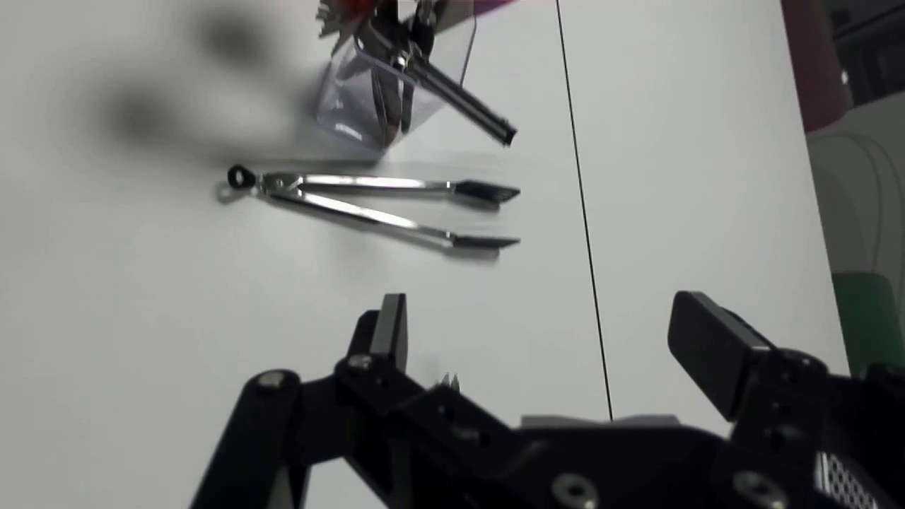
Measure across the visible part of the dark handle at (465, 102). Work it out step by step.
Physical span: about 10.8 cm
Edge pixels: (407, 60), (513, 137)
Span in pixels = sqrt((513 - 407)^2 + (137 - 60)^2) = 131 px
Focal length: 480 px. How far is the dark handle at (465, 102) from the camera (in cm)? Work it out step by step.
Distance = focal length * physical span / span in pixels = 480 * 10.8 / 131 = 39.6 cm
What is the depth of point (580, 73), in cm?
77.7
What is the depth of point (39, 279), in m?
0.41
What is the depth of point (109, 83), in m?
0.46
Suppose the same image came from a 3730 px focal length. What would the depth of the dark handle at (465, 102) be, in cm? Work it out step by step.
Distance = focal length * physical span / span in pixels = 3730 * 10.8 / 131 = 307.5 cm
